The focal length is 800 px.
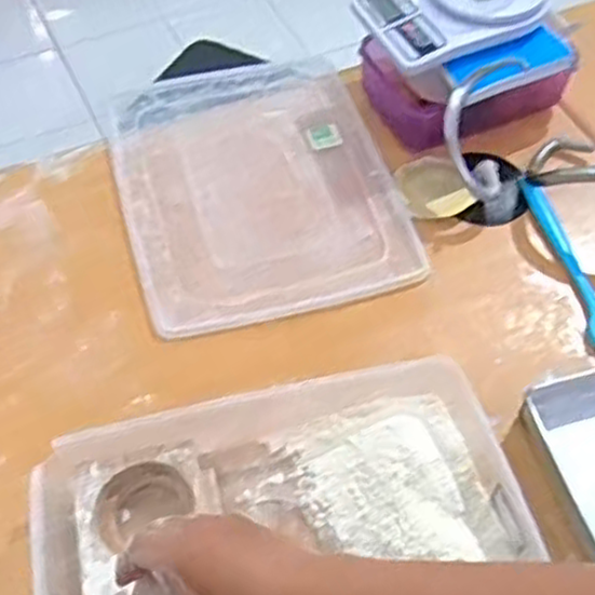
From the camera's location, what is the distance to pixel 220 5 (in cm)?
217.8

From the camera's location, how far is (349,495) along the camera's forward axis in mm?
637

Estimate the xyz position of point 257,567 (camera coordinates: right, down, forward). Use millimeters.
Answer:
(-23, 157, 456)

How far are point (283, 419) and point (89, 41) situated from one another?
1623 millimetres

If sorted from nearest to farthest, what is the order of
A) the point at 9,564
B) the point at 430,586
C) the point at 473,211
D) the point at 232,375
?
the point at 430,586, the point at 9,564, the point at 232,375, the point at 473,211

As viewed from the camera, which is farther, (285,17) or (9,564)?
(285,17)

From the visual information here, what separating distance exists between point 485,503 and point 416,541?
0.074 m

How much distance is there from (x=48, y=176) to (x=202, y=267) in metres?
0.206

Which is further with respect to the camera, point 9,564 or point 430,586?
point 9,564

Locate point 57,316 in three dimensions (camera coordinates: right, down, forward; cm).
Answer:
(-22.3, 1.8, 75.1)

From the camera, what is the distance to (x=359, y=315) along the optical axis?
74.8 centimetres

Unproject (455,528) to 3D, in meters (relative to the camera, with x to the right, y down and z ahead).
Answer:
(0.121, 0.178, 0.601)

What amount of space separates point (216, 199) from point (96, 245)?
0.430 feet

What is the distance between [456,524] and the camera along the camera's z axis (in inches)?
23.79

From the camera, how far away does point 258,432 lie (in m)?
0.684

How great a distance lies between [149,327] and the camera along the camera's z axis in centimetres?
75.1

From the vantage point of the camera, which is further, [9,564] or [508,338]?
[508,338]

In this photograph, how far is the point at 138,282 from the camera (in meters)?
0.776

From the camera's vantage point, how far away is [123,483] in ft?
2.194

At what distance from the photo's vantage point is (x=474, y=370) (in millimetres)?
725

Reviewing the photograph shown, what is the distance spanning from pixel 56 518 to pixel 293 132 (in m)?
0.484

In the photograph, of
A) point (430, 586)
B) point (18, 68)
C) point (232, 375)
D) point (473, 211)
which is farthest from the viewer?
point (18, 68)

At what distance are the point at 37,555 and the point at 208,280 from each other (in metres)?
0.311
